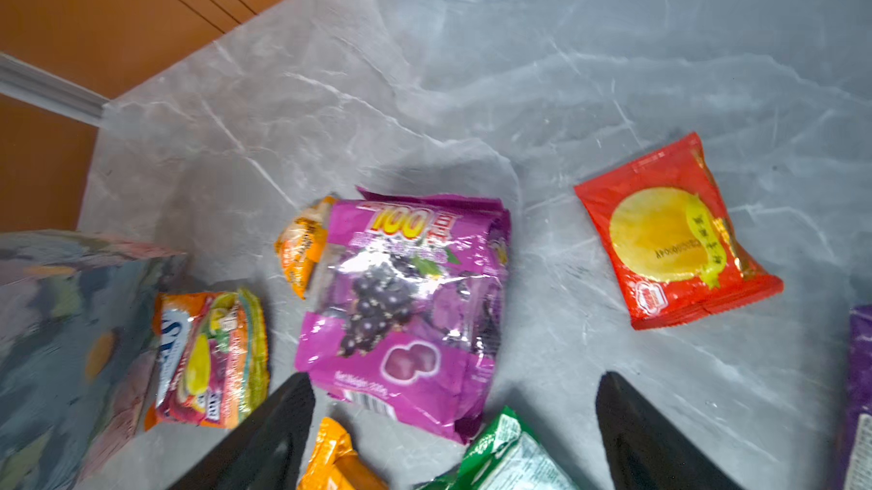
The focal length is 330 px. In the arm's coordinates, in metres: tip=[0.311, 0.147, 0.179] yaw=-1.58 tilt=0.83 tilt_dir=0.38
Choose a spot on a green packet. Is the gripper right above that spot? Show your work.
Green packet: pixel (508, 468)
Spot straight below the gripper: (541, 341)
Error right in the image ≈ -0.021 m
Error up in the image ≈ -0.069 m
Image right, in the arm's axes = (cos(yaw), sin(yaw)) = (cos(-1.58), sin(-1.58)) = (-0.009, -1.000)
Image up, in the arm's axes = (-sin(yaw), cos(yaw)) = (1.000, -0.009)
Move = error right × image right + error up × image up = -0.021 × (-0.009, -1.000) + (-0.069) × (1.000, -0.009) = (-0.069, 0.022) m
Goal = tip + move = (0.311, 0.147) + (-0.069, 0.022) = (0.242, 0.169) m
Distance to move = √((-0.069)² + 0.022²) = 0.072 m
Lined up (within 0.02 m)? 0.072 ≥ 0.02, so no
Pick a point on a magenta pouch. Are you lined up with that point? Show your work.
Magenta pouch: pixel (401, 324)
Spot straight below the gripper: (541, 341)
Error right in the image ≈ -0.088 m
Error up in the image ≈ 0.012 m
Image right, in the arm's axes = (cos(yaw), sin(yaw)) = (cos(-1.58), sin(-1.58)) = (-0.009, -1.000)
Image up, in the arm's axes = (-sin(yaw), cos(yaw)) = (1.000, -0.009)
Move = error right × image right + error up × image up = -0.088 × (-0.009, -1.000) + 0.012 × (1.000, -0.009) = (0.013, 0.088) m
Goal = tip + move = (0.311, 0.147) + (0.013, 0.088) = (0.324, 0.235) m
Distance to move = √(0.013² + 0.088²) = 0.089 m
Lined up (within 0.02 m)? 0.089 ≥ 0.02, so no
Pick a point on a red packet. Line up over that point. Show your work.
Red packet: pixel (688, 275)
Spot straight below the gripper: (541, 341)
Error right in the image ≈ 0.096 m
Error up in the image ≈ 0.041 m
Image right, in the arm's axes = (cos(yaw), sin(yaw)) = (cos(-1.58), sin(-1.58)) = (-0.009, -1.000)
Image up, in the arm's axes = (-sin(yaw), cos(yaw)) = (1.000, -0.009)
Move = error right × image right + error up × image up = 0.096 × (-0.009, -1.000) + 0.041 × (1.000, -0.009) = (0.040, -0.096) m
Goal = tip + move = (0.311, 0.147) + (0.040, -0.096) = (0.351, 0.051) m
Distance to move = √(0.040² + (-0.096)²) = 0.104 m
Already lined up (within 0.02 m)? 0.104 ≥ 0.02, so no
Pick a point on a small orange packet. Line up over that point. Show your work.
Small orange packet: pixel (336, 479)
Spot straight below the gripper: (541, 341)
Error right in the image ≈ -0.162 m
Error up in the image ≈ -0.099 m
Image right, in the arm's axes = (cos(yaw), sin(yaw)) = (cos(-1.58), sin(-1.58)) = (-0.009, -1.000)
Image up, in the arm's axes = (-sin(yaw), cos(yaw)) = (1.000, -0.009)
Move = error right × image right + error up × image up = -0.162 × (-0.009, -1.000) + (-0.099) × (1.000, -0.009) = (-0.098, 0.163) m
Goal = tip + move = (0.311, 0.147) + (-0.098, 0.163) = (0.213, 0.310) m
Distance to move = √((-0.098)² + 0.163²) = 0.190 m
Already lined up (within 0.02 m)? 0.190 ≥ 0.02, so no
